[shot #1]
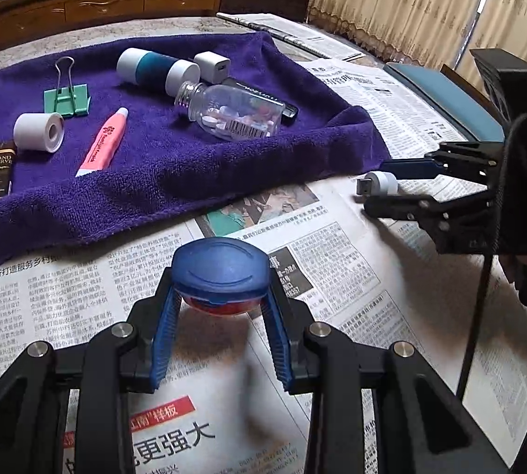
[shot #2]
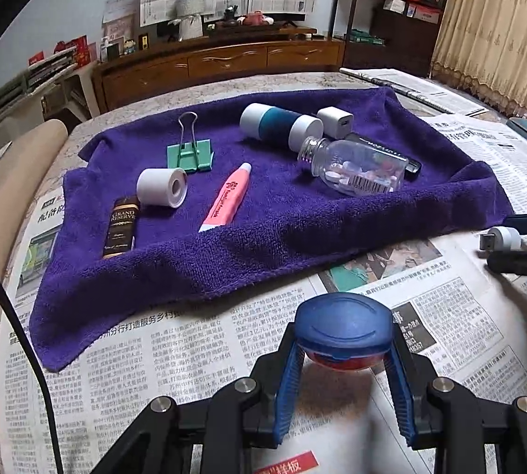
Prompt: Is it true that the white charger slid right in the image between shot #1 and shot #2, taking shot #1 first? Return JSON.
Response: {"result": "yes"}

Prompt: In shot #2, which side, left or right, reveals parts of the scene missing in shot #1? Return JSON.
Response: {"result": "left"}

